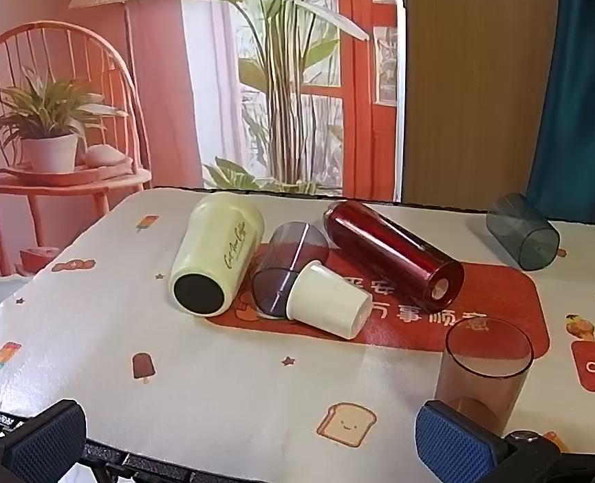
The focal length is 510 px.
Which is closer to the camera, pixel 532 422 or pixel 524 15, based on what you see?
pixel 532 422

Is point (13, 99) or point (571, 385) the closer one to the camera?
point (571, 385)

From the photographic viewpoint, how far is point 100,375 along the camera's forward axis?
17.73 inches

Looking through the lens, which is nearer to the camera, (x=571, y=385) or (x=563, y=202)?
(x=571, y=385)

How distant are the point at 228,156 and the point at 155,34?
0.277 m

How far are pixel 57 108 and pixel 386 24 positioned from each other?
0.654 meters

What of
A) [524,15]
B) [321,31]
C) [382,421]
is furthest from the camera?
[321,31]

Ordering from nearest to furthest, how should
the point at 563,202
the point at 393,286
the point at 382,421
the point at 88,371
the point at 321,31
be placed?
the point at 382,421 < the point at 88,371 < the point at 393,286 < the point at 563,202 < the point at 321,31

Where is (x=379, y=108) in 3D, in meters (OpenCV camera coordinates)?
(0.152, -0.244, 0.914)

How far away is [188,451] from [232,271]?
19.6 cm

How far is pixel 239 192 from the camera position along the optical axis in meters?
0.944

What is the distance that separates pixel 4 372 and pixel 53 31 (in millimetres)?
698

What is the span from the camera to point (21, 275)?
1.145 meters

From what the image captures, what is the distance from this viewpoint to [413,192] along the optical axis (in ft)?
3.176

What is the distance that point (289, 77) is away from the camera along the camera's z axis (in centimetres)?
89.4

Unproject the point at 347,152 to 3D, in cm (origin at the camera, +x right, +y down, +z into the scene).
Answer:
(9.4, -16.7, 95.7)

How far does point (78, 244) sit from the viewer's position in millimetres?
683

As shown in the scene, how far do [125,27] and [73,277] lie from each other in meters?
0.512

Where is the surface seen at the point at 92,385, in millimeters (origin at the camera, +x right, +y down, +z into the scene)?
(-189, 133, 436)

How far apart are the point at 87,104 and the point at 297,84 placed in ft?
1.352

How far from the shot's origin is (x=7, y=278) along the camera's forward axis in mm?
1149

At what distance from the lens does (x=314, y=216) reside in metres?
0.729

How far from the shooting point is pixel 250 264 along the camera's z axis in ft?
1.983
